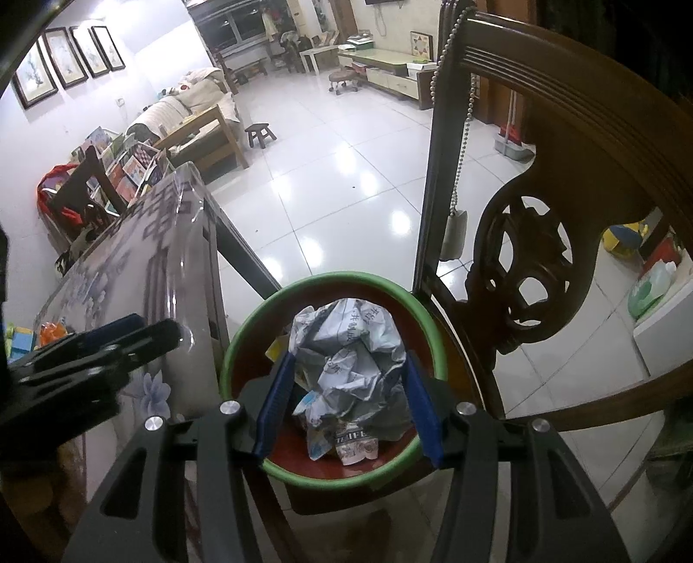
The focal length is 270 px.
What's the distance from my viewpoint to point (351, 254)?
47.0 inches
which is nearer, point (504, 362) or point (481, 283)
point (481, 283)
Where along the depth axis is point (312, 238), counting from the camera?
51.0 inches
